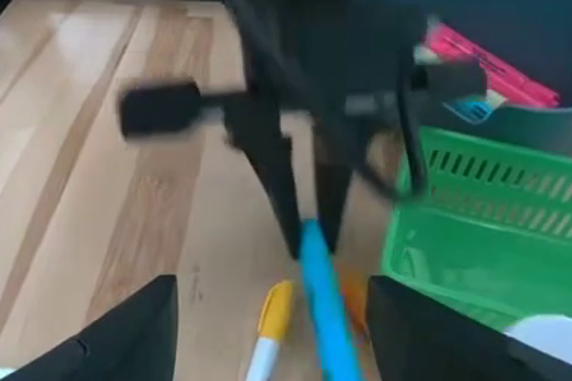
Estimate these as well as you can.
In the wrist-mounted camera's picture, how far above or below the tool's aim does the blue marker at pixel (334, 348) appear (millimetres)? -> 82 mm down
Which way must you shift to be aligned with the blue marker at pixel (334, 348): left or right? -> right
Ignoring left-right and up-down, how far ahead of the fingers along the gripper's pointing direction is the blue marker at pixel (334, 348) (millimetres)? -> 89 mm
